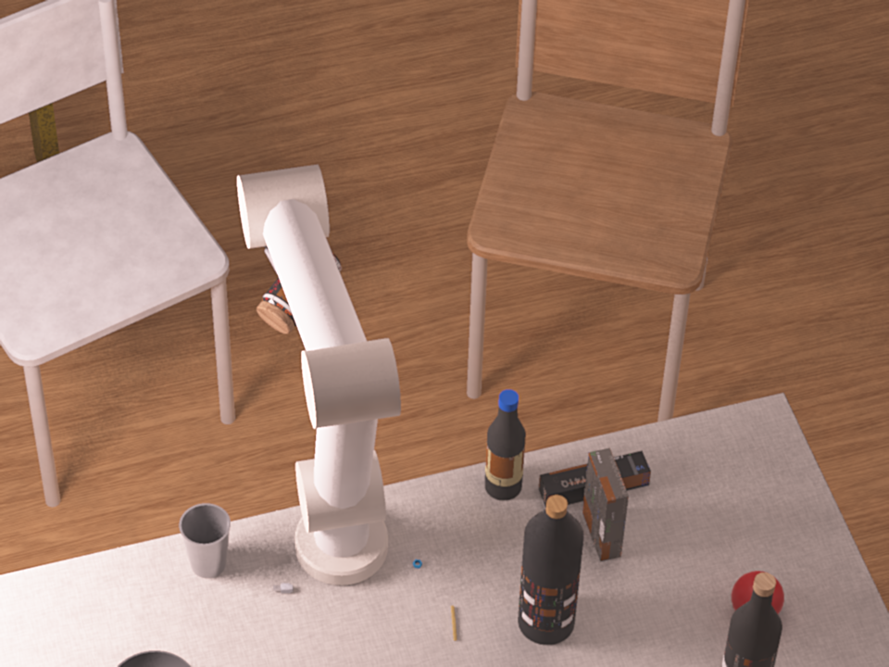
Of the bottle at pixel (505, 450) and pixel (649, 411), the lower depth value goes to the bottle at pixel (505, 450).
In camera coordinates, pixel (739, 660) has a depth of 13.0 ft.
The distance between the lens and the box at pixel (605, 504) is 13.5 ft.
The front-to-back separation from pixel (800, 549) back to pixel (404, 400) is 3.6 ft.
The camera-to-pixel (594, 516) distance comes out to 13.8 ft.
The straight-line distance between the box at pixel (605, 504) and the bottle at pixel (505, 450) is 0.6 ft.
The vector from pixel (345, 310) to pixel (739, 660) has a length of 2.6 ft.
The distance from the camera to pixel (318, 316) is 12.4 ft.
